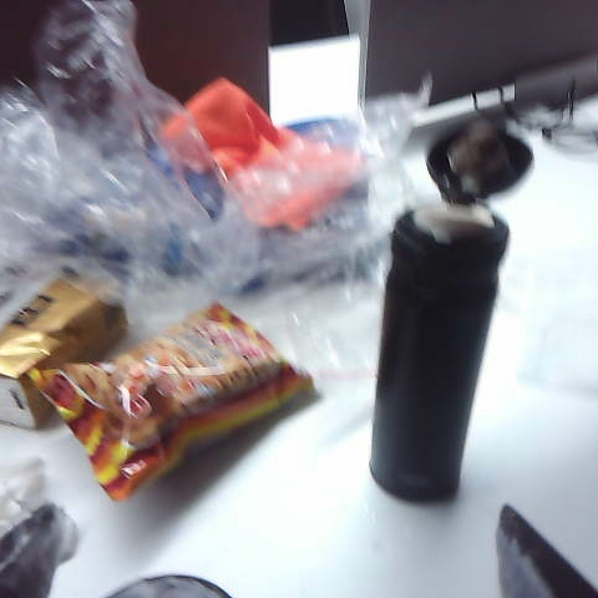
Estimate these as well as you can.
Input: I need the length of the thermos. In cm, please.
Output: About 20.6cm.
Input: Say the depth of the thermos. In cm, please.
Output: That's 30.8cm.
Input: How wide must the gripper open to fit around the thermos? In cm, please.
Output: Looks like 5.7cm.
